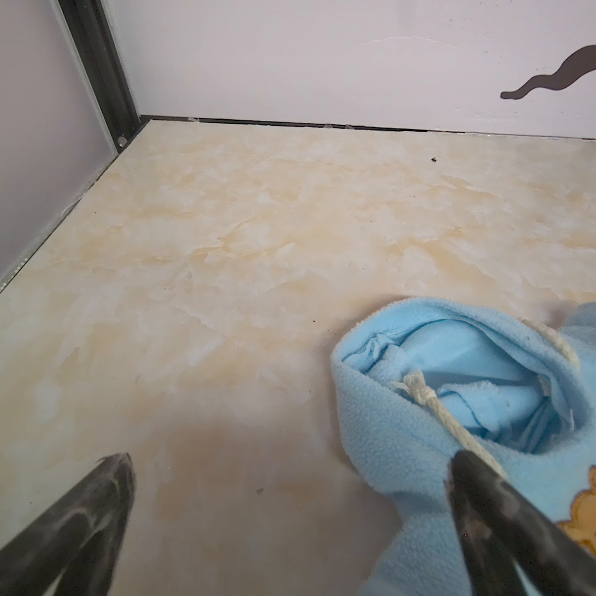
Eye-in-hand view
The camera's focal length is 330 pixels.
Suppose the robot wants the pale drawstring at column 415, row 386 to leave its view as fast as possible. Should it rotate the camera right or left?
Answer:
Left.
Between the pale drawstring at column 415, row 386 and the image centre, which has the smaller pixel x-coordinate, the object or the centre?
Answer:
The centre.
